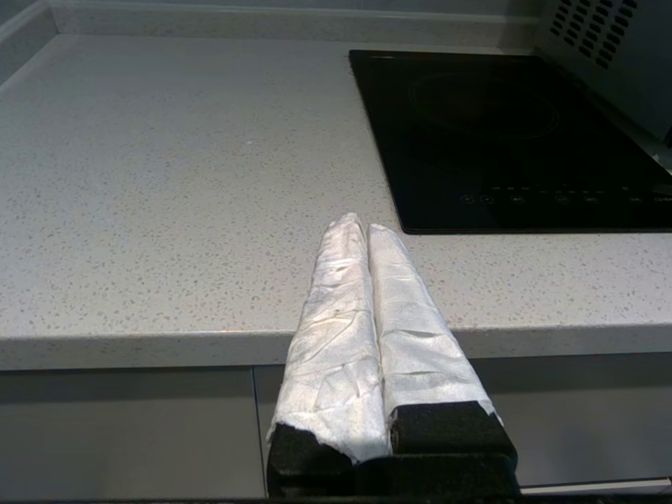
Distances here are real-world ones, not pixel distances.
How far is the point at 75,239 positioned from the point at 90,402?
5.18 inches

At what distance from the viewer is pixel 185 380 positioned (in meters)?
0.34

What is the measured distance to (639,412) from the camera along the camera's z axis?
0.44 m

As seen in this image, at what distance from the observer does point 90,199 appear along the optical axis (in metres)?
0.40

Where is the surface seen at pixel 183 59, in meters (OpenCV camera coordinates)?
(-0.219, -0.277, 0.646)

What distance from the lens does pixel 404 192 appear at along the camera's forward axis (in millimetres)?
438

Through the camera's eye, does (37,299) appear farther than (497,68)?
No

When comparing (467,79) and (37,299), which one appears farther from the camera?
(467,79)

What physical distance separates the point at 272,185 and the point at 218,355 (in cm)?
18.1

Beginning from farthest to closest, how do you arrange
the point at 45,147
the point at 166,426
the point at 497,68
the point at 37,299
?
the point at 497,68 → the point at 45,147 → the point at 166,426 → the point at 37,299

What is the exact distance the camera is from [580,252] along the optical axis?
1.314 feet

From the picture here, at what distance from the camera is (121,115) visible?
0.52 meters

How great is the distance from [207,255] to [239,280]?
0.04m

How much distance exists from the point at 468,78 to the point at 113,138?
476 millimetres

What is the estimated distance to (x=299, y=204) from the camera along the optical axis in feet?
1.38

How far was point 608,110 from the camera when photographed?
609 mm

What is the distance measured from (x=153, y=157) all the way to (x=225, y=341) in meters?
0.24

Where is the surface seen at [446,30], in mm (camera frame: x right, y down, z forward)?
(179, -360, 749)

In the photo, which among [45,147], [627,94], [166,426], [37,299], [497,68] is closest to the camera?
[37,299]

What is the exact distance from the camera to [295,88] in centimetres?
60.4

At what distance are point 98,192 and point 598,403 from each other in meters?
0.50

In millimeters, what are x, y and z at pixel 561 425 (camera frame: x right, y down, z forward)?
(216, 166, 439)
